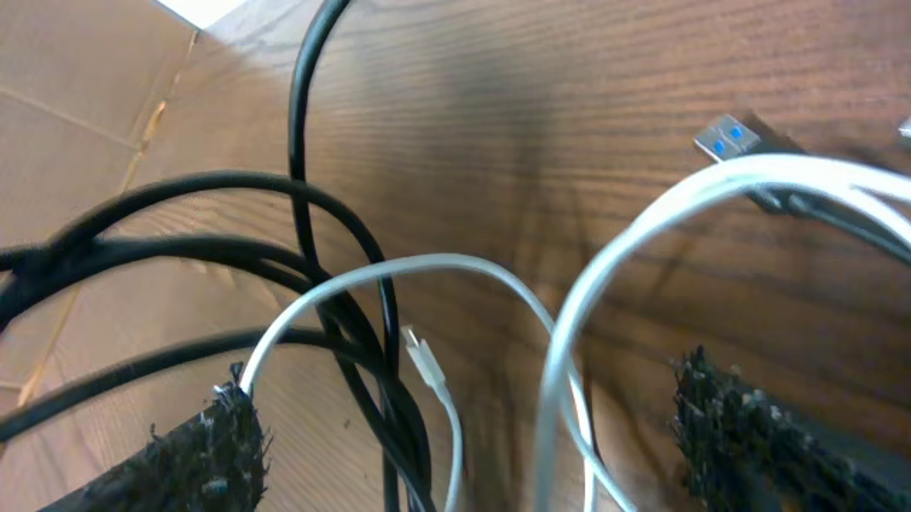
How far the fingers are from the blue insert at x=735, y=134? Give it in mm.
117 mm
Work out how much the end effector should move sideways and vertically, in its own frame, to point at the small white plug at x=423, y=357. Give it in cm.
1.2 cm left and 4.5 cm down
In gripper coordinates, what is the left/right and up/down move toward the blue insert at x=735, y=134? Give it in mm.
84 mm right and 47 mm up
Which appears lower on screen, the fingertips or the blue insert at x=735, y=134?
the fingertips
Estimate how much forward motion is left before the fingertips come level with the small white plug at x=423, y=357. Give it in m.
0.081 m
